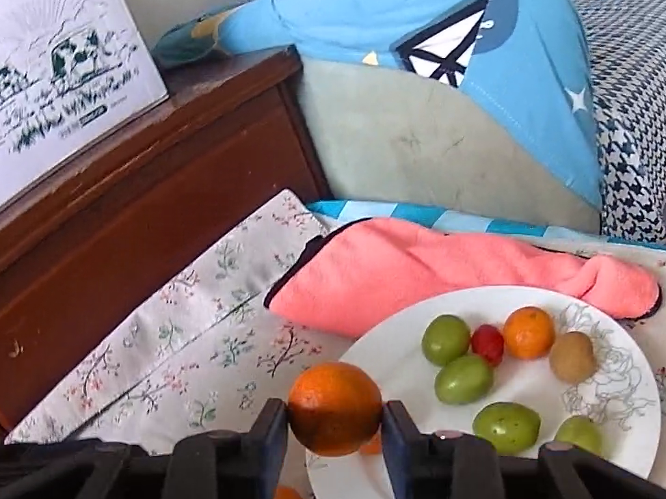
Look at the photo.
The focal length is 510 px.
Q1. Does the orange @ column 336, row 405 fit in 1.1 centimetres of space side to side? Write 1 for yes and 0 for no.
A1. 0

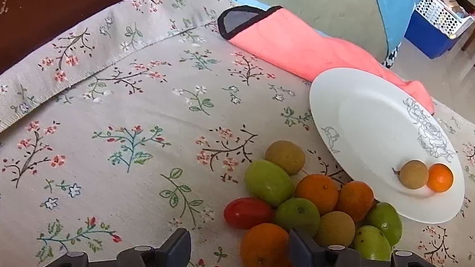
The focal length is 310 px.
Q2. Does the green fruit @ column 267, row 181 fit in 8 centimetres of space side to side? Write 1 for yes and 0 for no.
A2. 1

